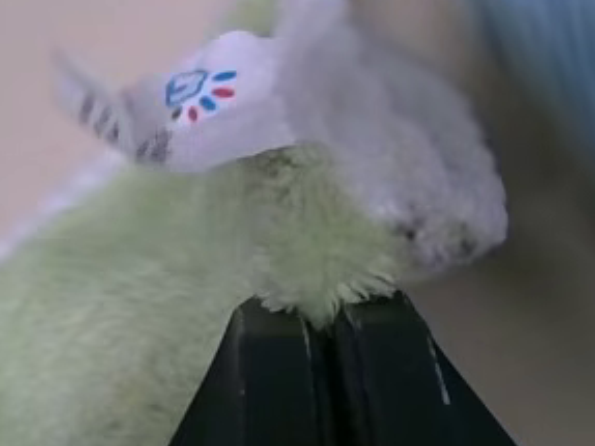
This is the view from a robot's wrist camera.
Prompt: What's the depth to point x=479, y=183? No need to be exact.
Response: Roughly 102 millimetres.

Prompt: What's the depth to point x=355, y=364? No need to be exact.
Response: Roughly 75 millimetres.

Prompt: What's the depth to point x=401, y=208? No need to be exact.
Response: Roughly 94 millimetres.

Prompt: What's the depth to point x=517, y=11? No need to be exact.
Response: Roughly 97 millimetres.

Prompt: What's the depth to point x=403, y=270? No need to be exact.
Response: Roughly 91 millimetres.

Prompt: What's the depth to point x=388, y=235? No need to be exact.
Response: Roughly 92 millimetres.

Prompt: Compute the depth of point x=452, y=218 in camera coordinates. No need to be exact.
Response: About 96 millimetres.

Prompt: Quick check: how far is point x=403, y=270 from point x=479, y=183? No need to be exact.
Response: I'd say 18 millimetres.

